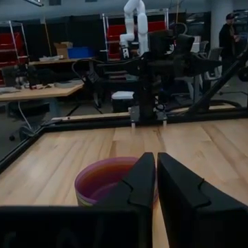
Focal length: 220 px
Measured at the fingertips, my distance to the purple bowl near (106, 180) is 27.9cm.
